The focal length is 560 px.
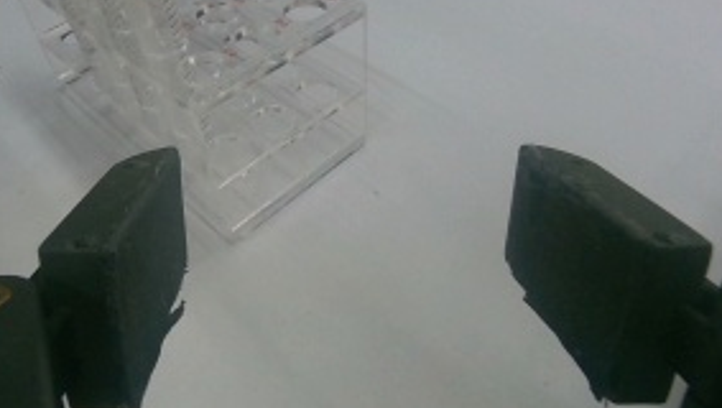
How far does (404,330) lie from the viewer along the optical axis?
0.200 meters

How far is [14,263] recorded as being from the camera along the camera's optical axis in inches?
8.45

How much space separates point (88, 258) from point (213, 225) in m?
0.164

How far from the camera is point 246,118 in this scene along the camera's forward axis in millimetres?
222

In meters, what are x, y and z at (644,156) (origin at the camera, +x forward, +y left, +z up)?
(0.253, -0.122, 0.021)

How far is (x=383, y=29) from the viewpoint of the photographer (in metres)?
0.318

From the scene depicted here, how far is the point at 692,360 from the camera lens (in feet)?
0.246

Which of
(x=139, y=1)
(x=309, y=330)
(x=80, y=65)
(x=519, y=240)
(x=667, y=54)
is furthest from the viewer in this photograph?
(x=667, y=54)

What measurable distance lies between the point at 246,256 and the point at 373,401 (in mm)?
75

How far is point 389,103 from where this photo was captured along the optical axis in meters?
0.278

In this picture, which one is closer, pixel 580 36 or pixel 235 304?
pixel 235 304

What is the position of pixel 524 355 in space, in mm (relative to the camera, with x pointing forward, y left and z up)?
(194, -54, -51)

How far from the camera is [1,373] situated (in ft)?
0.176

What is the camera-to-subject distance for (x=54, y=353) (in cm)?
6.3

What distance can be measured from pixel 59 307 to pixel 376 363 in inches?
5.41

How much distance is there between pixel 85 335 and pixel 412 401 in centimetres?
13.4

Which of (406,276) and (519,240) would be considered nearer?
(519,240)

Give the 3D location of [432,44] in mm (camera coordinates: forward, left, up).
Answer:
(308, -39, 88)

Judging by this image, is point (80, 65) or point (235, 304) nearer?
point (235, 304)

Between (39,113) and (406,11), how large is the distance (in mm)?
213

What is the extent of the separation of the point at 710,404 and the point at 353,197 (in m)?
0.176

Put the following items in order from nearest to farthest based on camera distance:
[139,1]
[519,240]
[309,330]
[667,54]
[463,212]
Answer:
[519,240] < [139,1] < [309,330] < [463,212] < [667,54]

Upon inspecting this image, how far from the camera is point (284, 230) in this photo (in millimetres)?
227
